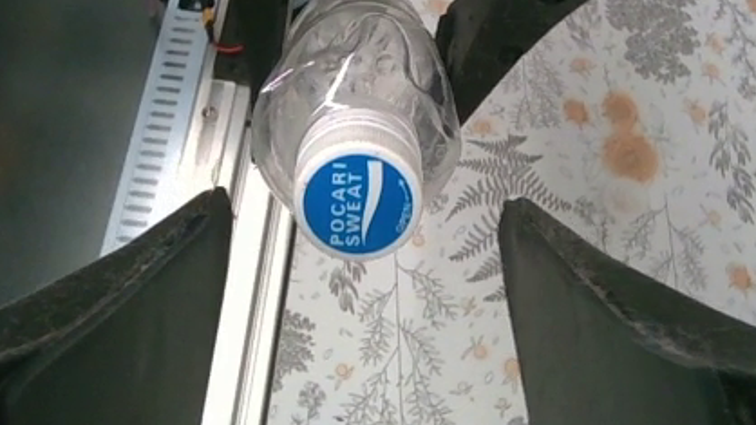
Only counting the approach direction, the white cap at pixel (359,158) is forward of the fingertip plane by 12 mm.
